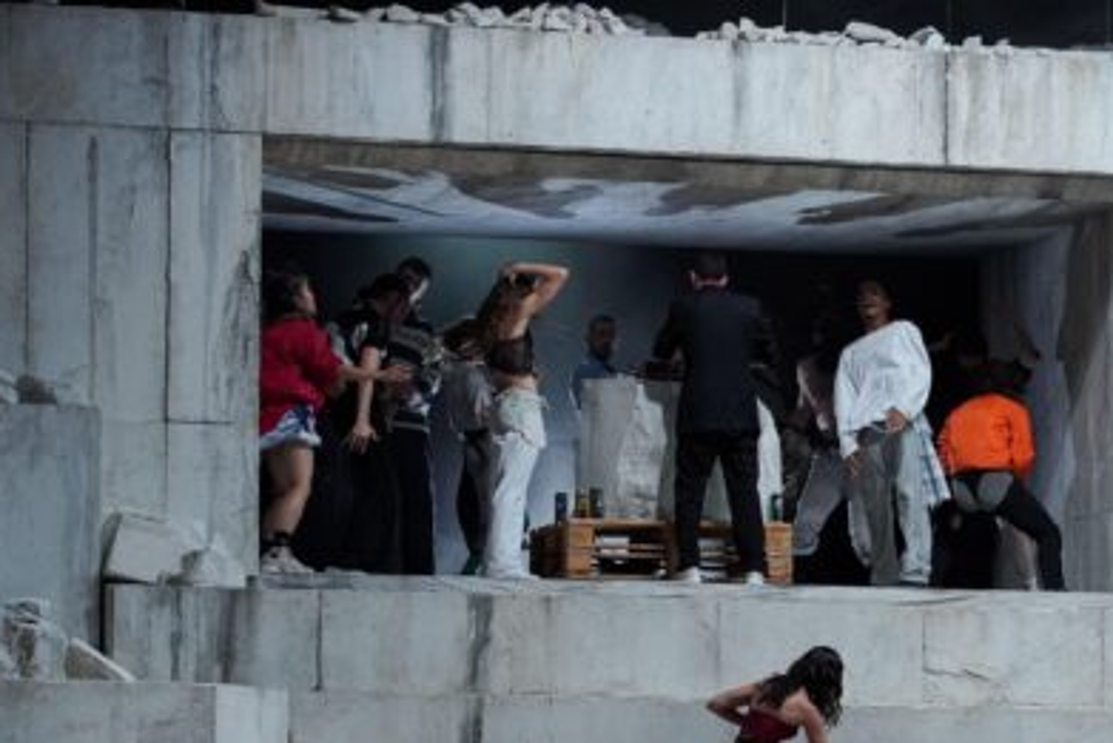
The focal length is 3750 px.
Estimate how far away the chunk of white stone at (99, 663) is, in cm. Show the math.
Endpoints: (64, 671), (136, 678)
Real size ≈ 28.7 cm
Apparent size = √((136 - 64)² + (678 - 671)²) = 72 px
Depth = focal length · real size / apparent size = 3750 · 28.7 / 72 = 1494.8 cm
